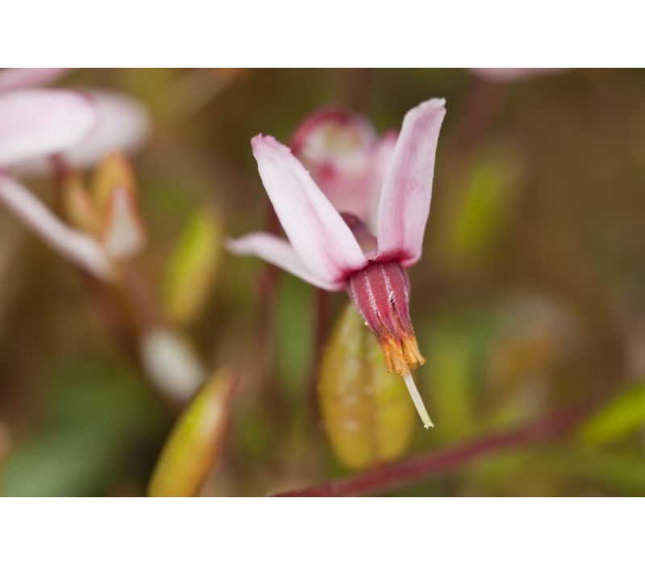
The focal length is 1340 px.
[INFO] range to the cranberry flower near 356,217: 5.5 cm
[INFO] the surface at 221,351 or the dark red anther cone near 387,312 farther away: The surface at 221,351
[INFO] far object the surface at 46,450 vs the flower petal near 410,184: The surface at 46,450
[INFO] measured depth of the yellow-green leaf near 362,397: 6.0 cm
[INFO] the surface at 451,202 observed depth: 8.6 cm
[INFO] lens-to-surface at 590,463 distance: 7.6 cm
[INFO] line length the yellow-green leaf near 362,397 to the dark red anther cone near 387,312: 0.7 cm
